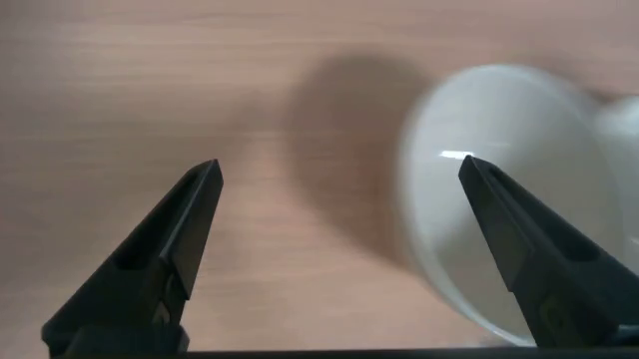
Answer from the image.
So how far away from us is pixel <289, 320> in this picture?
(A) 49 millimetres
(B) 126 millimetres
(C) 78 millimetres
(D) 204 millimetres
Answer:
(D)
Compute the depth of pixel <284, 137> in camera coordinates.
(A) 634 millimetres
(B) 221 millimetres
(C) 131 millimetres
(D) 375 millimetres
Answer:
(B)
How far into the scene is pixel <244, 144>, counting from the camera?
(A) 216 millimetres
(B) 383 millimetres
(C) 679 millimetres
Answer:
(A)
